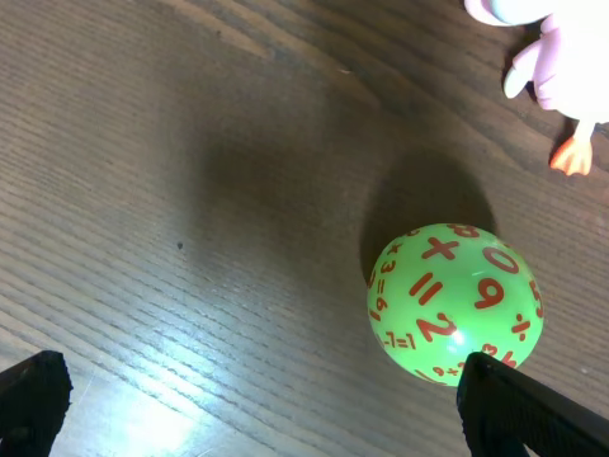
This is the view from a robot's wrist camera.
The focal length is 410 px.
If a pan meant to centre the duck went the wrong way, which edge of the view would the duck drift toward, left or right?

right

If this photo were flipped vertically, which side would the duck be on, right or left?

right

